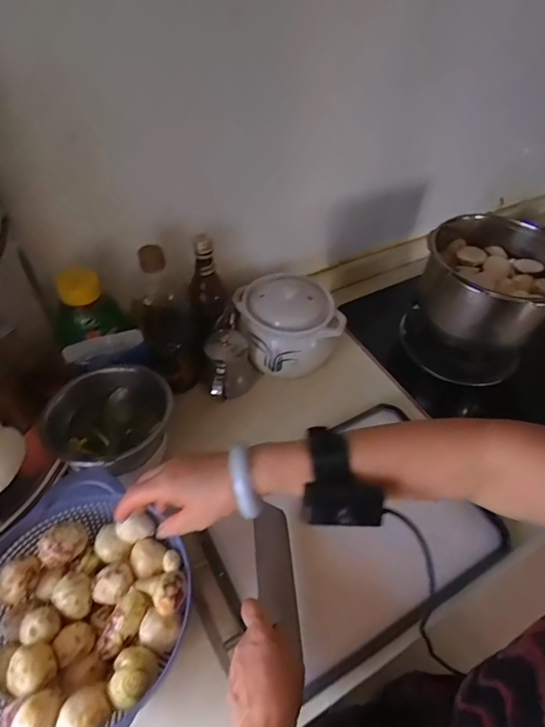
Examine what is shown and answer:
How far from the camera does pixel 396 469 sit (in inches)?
15.29

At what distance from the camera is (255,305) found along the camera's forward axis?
0.745 m

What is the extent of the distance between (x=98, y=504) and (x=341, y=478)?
12.63 inches

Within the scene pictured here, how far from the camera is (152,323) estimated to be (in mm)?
661

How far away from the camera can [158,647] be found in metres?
0.451

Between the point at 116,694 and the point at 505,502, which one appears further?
the point at 116,694

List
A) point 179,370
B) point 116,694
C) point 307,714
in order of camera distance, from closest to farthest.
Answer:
1. point 116,694
2. point 307,714
3. point 179,370

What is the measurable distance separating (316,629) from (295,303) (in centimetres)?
46.3

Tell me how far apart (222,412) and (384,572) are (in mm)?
427

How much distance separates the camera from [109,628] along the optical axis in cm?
46.9

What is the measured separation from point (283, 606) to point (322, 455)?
219 millimetres

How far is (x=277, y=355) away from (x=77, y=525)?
37.9 centimetres

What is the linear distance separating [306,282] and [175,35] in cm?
42.7

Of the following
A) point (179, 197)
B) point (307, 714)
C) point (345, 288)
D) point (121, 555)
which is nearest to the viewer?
point (307, 714)

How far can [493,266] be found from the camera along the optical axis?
74.3 centimetres

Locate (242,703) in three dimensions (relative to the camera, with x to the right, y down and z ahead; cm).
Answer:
(-2.7, 30.5, 39.1)

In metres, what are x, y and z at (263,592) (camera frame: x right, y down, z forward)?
(-0.011, 0.259, 0.494)

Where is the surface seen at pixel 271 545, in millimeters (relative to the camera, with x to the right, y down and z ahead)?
(-1, 218, 522)

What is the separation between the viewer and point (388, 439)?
1.305 ft

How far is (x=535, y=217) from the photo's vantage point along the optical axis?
1245mm

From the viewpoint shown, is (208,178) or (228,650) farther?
(208,178)

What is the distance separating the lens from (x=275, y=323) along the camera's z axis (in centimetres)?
73.7

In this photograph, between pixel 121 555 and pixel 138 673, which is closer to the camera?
pixel 138 673
